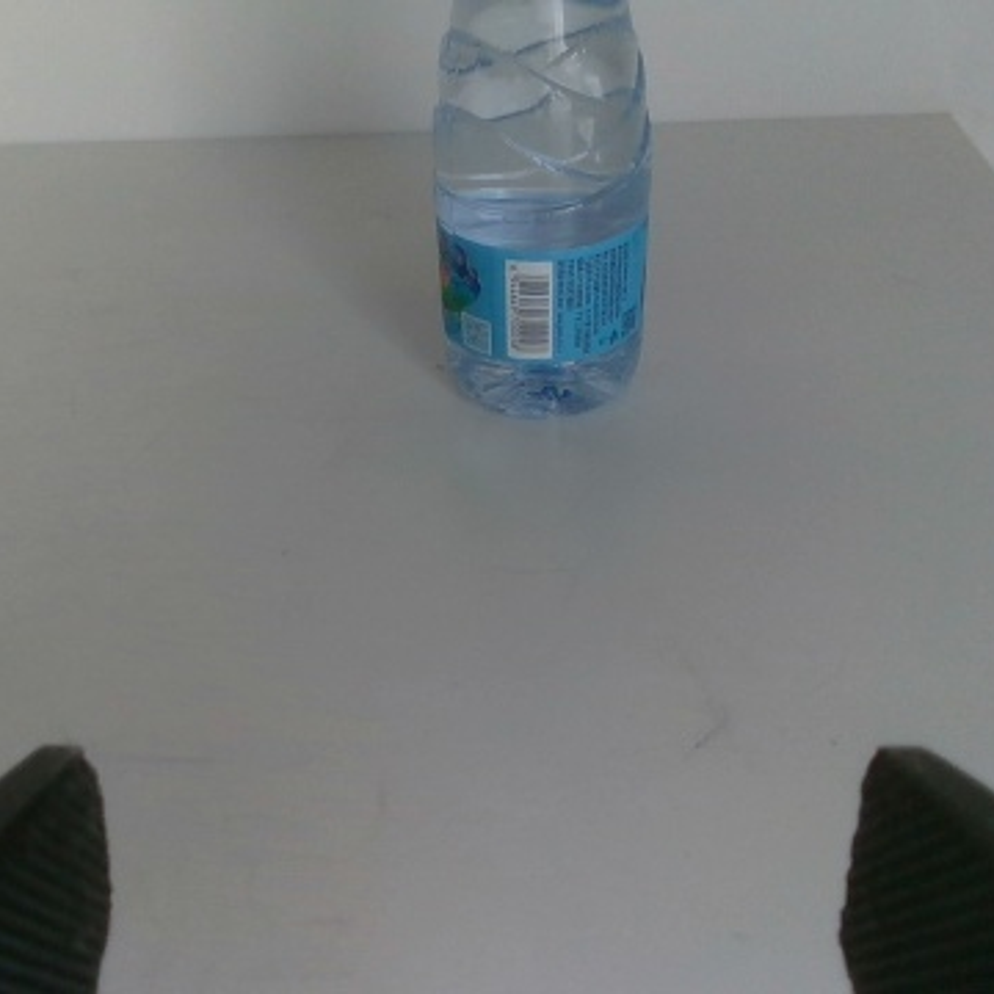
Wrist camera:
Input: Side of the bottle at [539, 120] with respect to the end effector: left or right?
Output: right
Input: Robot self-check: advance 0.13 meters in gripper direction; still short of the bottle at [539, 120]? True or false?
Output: true
